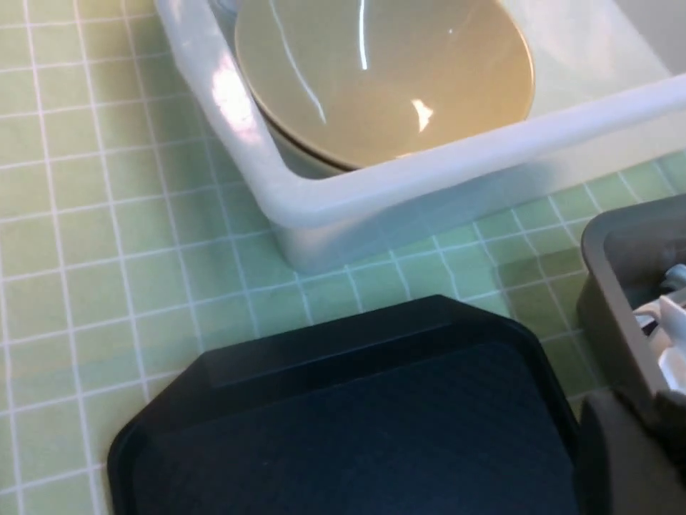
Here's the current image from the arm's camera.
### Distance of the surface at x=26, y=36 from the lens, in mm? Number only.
584

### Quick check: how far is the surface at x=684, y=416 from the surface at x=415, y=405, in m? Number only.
0.376

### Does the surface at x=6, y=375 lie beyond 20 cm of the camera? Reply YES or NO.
YES

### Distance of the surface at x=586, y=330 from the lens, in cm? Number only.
49.9

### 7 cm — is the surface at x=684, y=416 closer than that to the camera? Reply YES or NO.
NO

